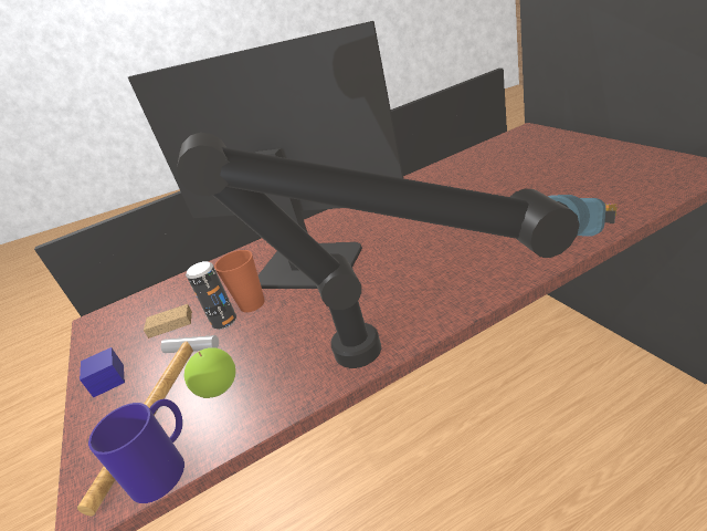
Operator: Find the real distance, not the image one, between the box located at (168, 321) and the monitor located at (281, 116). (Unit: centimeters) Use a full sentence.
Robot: Going straight from the box located at (168, 321) to the monitor located at (281, 116) covers 47.2 centimetres.
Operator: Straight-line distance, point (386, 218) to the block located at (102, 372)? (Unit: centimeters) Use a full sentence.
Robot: From point (386, 218) to the block located at (102, 372) it is 69.9 centimetres.
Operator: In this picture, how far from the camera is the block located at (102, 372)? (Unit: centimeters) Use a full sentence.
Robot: The picture puts the block located at (102, 372) at a depth of 84.3 centimetres.
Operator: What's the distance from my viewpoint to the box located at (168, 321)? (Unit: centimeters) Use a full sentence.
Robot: The box located at (168, 321) sits 96.7 centimetres from the camera.
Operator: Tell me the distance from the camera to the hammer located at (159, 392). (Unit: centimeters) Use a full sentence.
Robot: The distance from the camera to the hammer located at (159, 392) is 79.1 centimetres.
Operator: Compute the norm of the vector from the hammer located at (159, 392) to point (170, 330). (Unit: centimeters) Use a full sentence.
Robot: The segment joining the hammer located at (159, 392) and point (170, 330) has a length of 20.8 centimetres.
